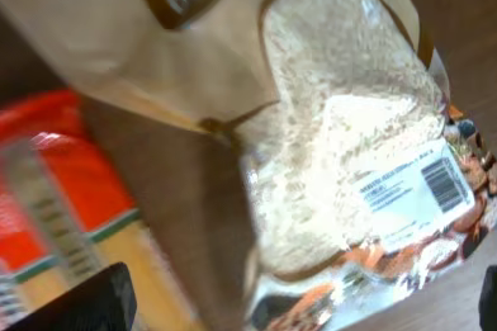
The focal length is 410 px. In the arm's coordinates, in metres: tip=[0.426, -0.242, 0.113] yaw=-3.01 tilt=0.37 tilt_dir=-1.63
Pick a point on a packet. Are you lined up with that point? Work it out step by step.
Packet: pixel (223, 17)
Where the gripper would land: (294, 205)
Gap right in the picture: about -0.030 m
Gap up in the picture: about 0.079 m
Picture right, in the arm's axes = (cos(yaw), sin(yaw)) = (cos(-3.01), sin(-3.01)) = (-0.991, -0.131)
Picture up, in the arm's axes = (-sin(yaw), cos(yaw)) = (0.131, -0.991)
Move = gap right * picture right + gap up * picture up = -0.030 * (-0.991, -0.131) + 0.079 * (0.131, -0.991) = (0.040, -0.074) m
Target = tip + move = (0.426, -0.242) + (0.040, -0.074) = (0.466, -0.316) m
Length of the move = sqrt(0.040^2 + (-0.074)^2) = 0.084 m
Lined up (within 0.02 m)? 0.084 >= 0.02, so no
